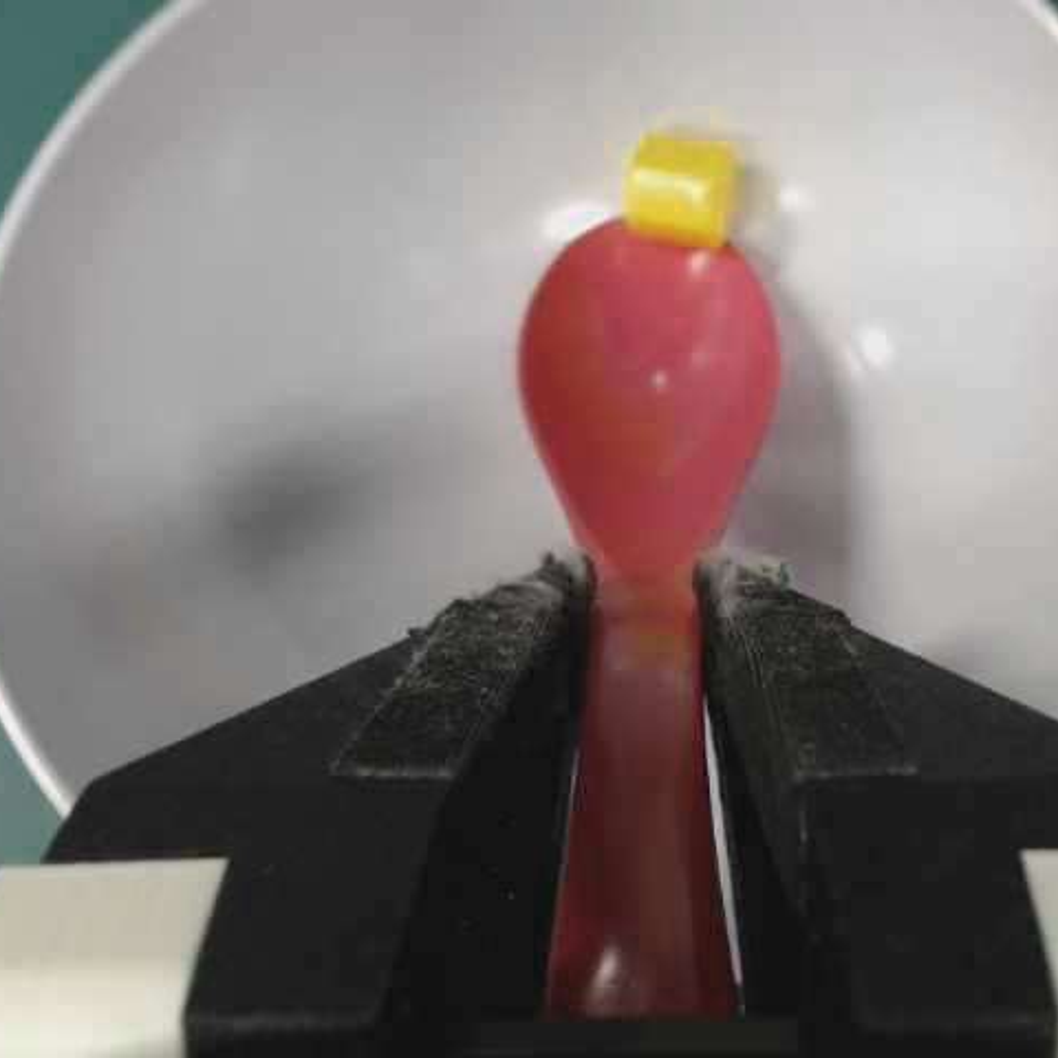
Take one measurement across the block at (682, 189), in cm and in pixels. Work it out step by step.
True size ≈ 1.6 cm
Endpoints: (670, 241), (695, 136)
Apparent size = √((695 - 670)² + (241 - 136)²) = 108 px
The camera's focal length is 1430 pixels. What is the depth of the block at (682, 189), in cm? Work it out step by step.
Distance from the camera = focal length · true size / apparent size = 1430 · 1.6 / 108 = 21.2 cm
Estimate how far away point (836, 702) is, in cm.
10.5
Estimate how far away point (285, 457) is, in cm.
21.7
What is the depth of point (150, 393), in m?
0.202
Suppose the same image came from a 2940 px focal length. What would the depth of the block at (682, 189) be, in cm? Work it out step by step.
Distance from the camera = focal length · true size / apparent size = 2940 · 1.6 / 108 = 43.6 cm
